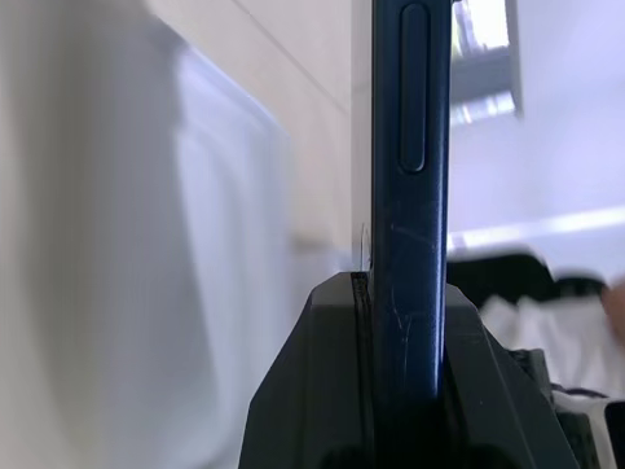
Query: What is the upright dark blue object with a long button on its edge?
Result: A phone, seen edge-on
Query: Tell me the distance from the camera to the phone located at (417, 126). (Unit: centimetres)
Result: 6.3
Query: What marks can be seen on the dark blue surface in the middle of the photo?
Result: It has thin, light scratches or smudges on it.
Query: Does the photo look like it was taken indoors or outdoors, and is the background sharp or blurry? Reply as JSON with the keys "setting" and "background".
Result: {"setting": "indoors", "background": "blurry"}
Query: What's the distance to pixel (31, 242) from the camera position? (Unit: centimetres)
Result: 12.4
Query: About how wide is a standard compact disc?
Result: A standard compact disc is 12 centimetres across.
